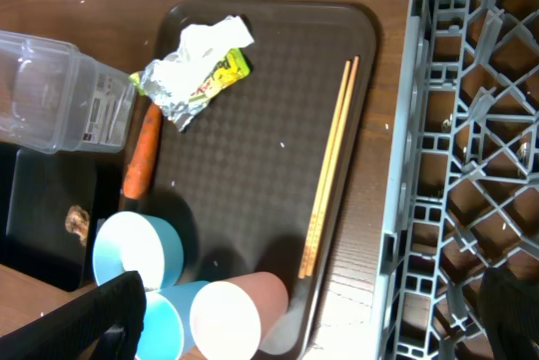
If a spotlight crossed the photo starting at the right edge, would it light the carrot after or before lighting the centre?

After.

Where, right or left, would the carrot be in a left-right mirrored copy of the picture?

Right.

